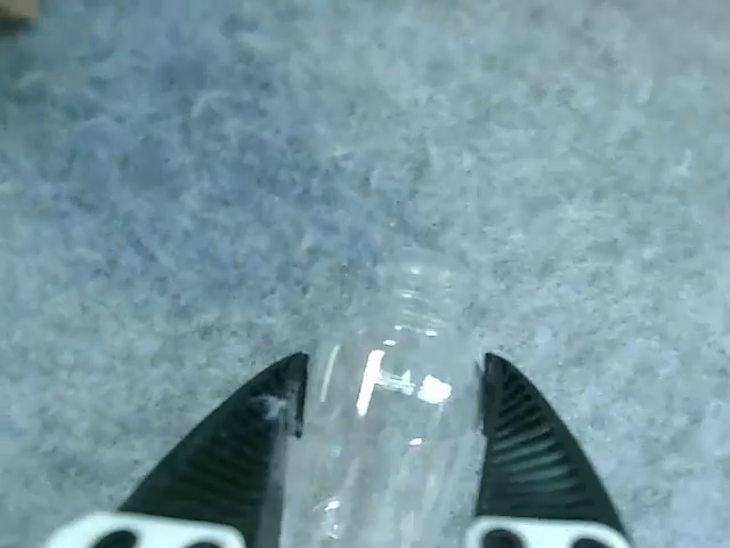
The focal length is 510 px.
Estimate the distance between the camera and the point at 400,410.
Approximately 14 cm.
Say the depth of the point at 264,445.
Approximately 9 cm.
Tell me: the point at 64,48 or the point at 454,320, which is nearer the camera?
The point at 64,48.
